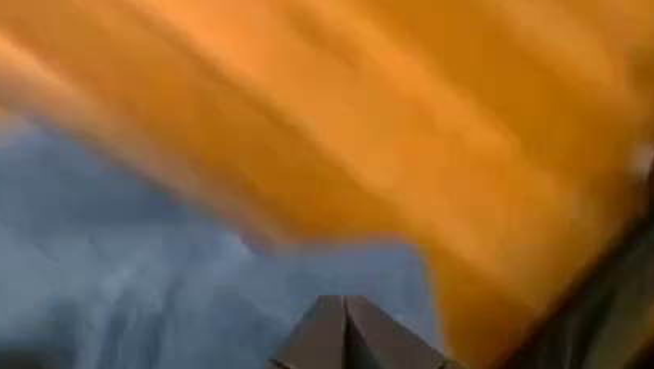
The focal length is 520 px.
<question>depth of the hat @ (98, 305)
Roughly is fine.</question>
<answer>About 22 cm.</answer>
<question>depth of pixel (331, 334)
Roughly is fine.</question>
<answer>About 8 cm.</answer>
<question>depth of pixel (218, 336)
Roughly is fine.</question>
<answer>About 23 cm.</answer>
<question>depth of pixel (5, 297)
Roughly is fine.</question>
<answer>About 22 cm.</answer>
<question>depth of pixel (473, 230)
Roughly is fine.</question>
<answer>About 25 cm.</answer>
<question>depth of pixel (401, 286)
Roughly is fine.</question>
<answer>About 24 cm.</answer>
